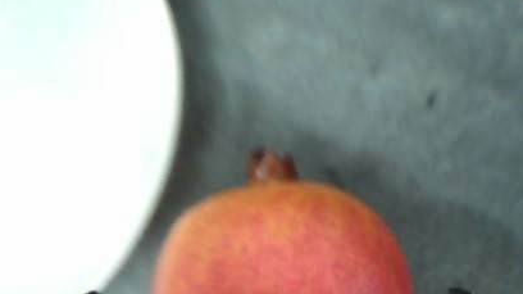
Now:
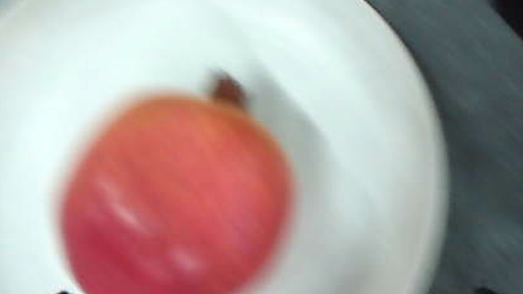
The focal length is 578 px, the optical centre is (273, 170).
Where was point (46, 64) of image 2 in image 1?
out of view
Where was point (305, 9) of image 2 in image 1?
out of view
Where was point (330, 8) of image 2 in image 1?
out of view
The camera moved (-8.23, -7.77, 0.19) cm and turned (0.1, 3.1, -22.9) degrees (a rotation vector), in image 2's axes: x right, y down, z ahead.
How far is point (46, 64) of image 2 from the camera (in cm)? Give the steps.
In image 1: out of view, so can't triangulate
Depth ≈ 24.3 cm
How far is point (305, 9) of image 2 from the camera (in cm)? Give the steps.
In image 1: out of view, so can't triangulate
Depth ≈ 23.1 cm
